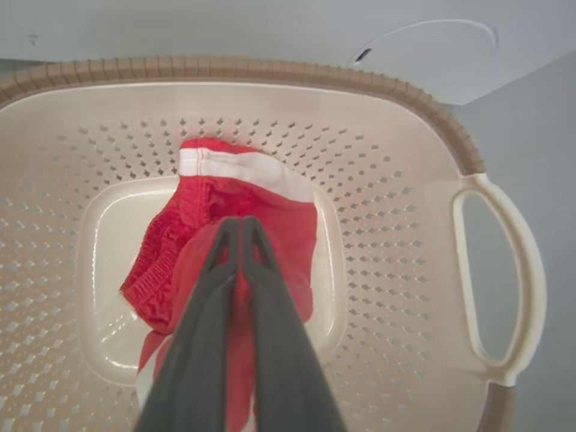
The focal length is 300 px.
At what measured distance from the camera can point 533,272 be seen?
0.17m

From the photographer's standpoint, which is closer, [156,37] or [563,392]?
[156,37]

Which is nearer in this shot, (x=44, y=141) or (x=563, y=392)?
(x=44, y=141)

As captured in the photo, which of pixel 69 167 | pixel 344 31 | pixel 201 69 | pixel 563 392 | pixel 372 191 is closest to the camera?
pixel 201 69

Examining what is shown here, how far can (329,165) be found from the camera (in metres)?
0.27

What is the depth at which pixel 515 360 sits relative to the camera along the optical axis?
0.574 ft

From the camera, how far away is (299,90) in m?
0.18

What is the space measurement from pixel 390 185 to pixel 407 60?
4.38 inches

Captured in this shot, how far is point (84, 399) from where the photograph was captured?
20.2cm

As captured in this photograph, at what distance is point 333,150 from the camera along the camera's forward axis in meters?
0.25

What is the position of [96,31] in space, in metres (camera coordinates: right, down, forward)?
(-0.151, -0.147, 0.208)

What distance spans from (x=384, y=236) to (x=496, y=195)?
0.10 metres

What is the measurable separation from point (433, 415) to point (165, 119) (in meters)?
0.26

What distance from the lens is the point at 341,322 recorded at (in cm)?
31.4

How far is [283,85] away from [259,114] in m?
0.03

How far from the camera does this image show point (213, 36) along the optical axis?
0.728 ft

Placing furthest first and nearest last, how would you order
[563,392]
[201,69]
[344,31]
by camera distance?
1. [563,392]
2. [344,31]
3. [201,69]

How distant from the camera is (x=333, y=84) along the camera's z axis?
0.18m

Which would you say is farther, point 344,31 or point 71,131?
point 344,31

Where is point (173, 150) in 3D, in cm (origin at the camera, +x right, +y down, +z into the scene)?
(-9.4, -5.4, 23.2)

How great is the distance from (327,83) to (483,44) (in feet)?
0.50

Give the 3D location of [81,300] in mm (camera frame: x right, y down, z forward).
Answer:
(-180, 75, 237)

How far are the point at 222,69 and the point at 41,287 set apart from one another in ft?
0.64
